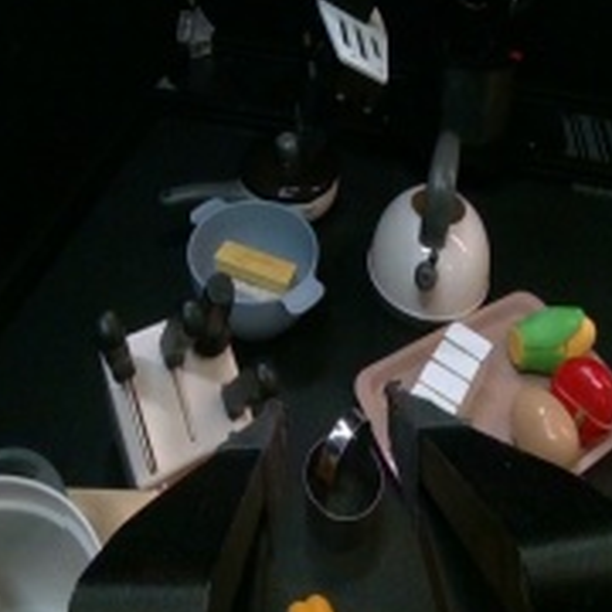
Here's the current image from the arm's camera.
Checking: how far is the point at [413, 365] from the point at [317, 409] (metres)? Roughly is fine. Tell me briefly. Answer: My estimate is 0.10 metres.
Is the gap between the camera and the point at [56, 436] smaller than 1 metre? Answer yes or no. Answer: yes
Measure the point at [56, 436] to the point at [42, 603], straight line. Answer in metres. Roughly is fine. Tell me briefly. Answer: approx 0.21 metres
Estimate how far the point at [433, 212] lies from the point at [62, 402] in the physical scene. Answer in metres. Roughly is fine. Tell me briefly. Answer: Best guess: 0.36 metres.
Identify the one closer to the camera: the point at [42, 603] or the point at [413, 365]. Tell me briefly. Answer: Closer: the point at [42, 603]
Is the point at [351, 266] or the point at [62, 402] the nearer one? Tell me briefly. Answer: I'd say the point at [62, 402].
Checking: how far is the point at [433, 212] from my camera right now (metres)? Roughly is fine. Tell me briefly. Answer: Looks like 0.51 metres.
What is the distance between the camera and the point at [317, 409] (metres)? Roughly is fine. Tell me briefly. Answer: The camera is 0.46 metres from the point at [317, 409].
